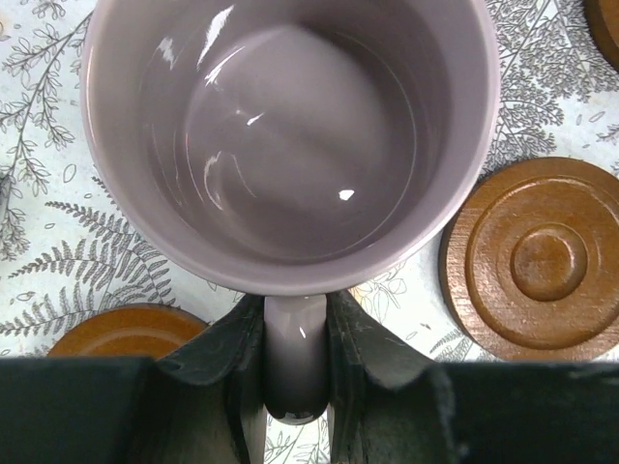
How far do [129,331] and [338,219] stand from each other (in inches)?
5.44

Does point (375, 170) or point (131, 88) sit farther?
point (375, 170)

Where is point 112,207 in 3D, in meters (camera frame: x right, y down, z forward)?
(-0.103, -0.013, 0.216)

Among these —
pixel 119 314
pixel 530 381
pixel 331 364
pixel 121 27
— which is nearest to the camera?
pixel 530 381

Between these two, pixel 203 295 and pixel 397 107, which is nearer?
pixel 397 107

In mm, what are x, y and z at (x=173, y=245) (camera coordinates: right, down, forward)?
(-30, 3, 92)

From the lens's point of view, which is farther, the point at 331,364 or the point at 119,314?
the point at 119,314

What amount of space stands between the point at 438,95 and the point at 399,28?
0.022 m

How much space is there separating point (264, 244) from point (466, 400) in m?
0.100

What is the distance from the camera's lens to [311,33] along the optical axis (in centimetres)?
12.9

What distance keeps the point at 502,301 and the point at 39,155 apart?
0.251 metres

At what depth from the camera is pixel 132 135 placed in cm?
10.4

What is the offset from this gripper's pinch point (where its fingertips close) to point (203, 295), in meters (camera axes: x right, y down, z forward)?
(-0.054, 0.013, 0.070)

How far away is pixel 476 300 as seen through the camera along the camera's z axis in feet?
0.694

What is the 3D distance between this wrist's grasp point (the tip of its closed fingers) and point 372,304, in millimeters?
82

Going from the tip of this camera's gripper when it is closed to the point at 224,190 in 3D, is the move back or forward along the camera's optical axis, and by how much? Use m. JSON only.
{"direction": "back", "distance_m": 0.018}

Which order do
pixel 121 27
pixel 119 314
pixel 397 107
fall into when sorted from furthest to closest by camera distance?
1. pixel 119 314
2. pixel 397 107
3. pixel 121 27

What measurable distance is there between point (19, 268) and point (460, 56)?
231mm

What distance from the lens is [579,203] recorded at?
0.211 m

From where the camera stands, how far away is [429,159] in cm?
11.0

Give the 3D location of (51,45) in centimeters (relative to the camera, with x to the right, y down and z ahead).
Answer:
(-13.3, -9.6, 21.3)

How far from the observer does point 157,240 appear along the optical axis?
0.090 m

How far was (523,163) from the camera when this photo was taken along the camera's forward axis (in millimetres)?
209

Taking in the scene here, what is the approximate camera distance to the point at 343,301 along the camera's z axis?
11.4 centimetres

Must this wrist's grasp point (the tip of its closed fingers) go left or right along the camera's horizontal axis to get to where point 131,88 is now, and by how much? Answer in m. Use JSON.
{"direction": "left", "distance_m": 0.043}

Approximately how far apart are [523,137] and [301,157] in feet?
0.480

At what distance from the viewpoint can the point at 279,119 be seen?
0.132 metres
